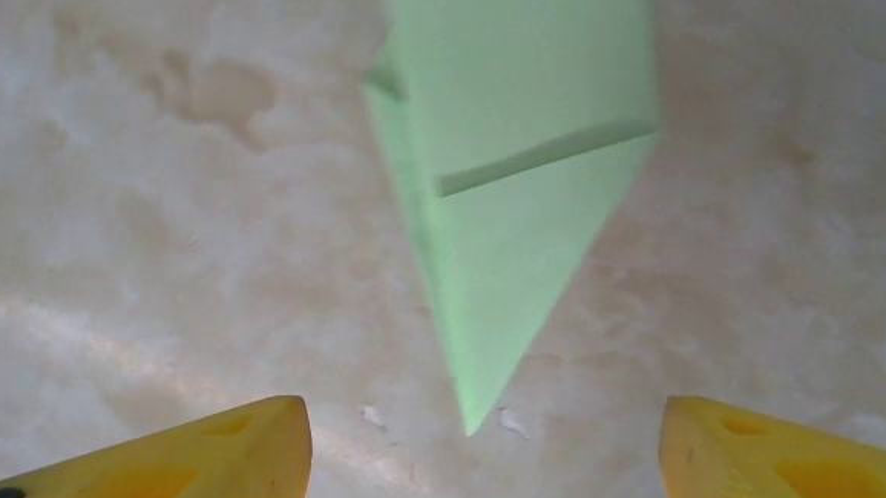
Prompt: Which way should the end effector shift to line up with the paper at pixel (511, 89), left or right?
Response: right

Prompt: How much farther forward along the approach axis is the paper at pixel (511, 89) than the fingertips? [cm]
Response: 14.7

